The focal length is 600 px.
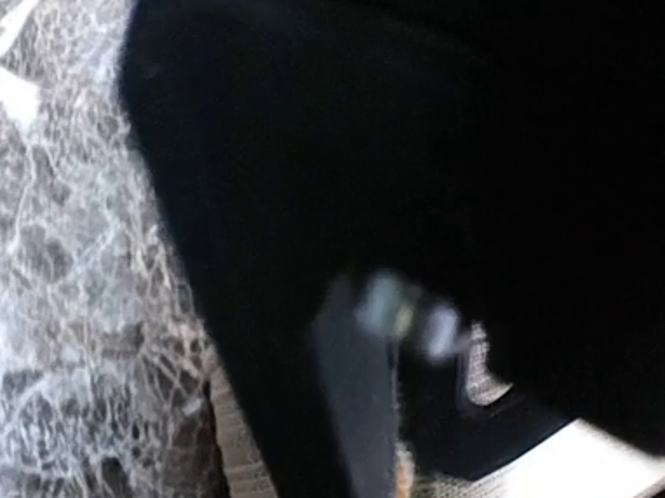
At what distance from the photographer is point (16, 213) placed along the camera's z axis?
0.087 meters

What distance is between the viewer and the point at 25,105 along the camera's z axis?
91mm

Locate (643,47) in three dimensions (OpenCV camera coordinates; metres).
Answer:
(0.014, -0.009, 0.024)

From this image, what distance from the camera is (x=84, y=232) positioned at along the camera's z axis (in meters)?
0.092

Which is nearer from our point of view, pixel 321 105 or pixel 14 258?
pixel 321 105

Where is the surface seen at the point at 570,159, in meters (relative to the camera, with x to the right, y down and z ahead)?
(0.012, -0.005, 0.029)

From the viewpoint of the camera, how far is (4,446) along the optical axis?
0.078 metres

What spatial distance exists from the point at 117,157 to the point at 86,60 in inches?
0.78

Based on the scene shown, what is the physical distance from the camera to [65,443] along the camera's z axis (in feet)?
0.274

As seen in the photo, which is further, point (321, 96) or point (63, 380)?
point (63, 380)

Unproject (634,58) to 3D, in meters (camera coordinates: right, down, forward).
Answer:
(0.014, -0.009, 0.024)

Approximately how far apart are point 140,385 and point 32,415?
1.8 cm

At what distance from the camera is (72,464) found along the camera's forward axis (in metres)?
0.083

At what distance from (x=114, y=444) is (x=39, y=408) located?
0.013 meters

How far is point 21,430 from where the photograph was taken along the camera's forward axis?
0.264 ft

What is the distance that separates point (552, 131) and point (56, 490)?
0.285 ft

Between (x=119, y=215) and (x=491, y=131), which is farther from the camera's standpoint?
(x=119, y=215)

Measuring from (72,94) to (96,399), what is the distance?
5.2cm

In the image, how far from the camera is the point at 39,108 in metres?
0.092

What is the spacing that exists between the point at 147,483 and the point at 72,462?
0.013 m

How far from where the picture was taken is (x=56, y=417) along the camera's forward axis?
0.274 ft
